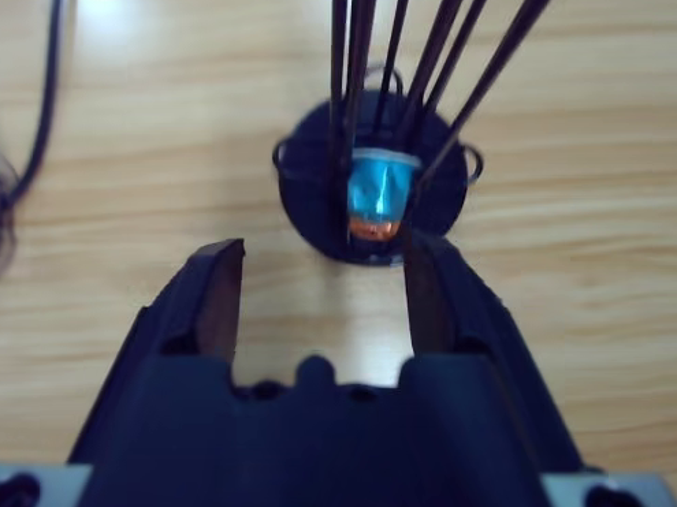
**Question:** What's the straight distance from the surface at 521,314 over to the surface at 512,157? Report lengths in inches.
**Answer:** About 3.7in.

**Question:** Compute the depth of the surface at 445,212 in camera coordinates. Report lengths in inches.
**Answer:** About 9.4in from the camera.

**Question:** Give the depth of the surface at 653,209 relative to the camera. Report lengths in inches.
**Answer:** It's about 9.9in away.

**Question:** How far is the surface at 521,314 from me, looking through this camera? Report lengths in inches.
**Answer:** Approximately 9.4in.

**Question:** How much distance lies between the surface at 445,212 and the surface at 653,209, point to point? Report lengths in inches.
**Answer:** roughly 5.0in

